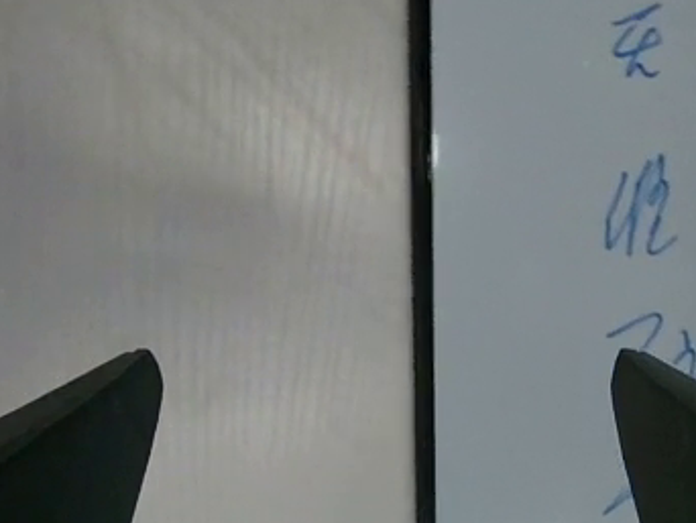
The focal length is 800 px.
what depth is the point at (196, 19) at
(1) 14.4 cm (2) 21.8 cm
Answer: (2) 21.8 cm
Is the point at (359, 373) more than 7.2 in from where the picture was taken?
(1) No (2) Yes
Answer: (2) Yes
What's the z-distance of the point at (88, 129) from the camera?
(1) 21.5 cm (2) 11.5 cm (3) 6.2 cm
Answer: (1) 21.5 cm
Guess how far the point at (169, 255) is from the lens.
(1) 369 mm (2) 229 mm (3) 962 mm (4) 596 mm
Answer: (2) 229 mm
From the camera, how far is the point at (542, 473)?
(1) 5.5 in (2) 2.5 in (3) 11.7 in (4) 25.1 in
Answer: (3) 11.7 in
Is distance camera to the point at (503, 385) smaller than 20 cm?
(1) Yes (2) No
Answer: (2) No
